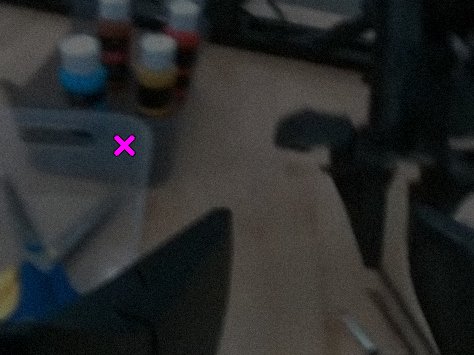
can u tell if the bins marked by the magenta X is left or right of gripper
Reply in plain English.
To line up with the bins marked by the magenta X, the gripper must shift left.
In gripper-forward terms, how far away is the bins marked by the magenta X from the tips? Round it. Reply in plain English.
For the fingertips to be even with the bins marked by the magenta X, the arm must advance 23 centimeters.
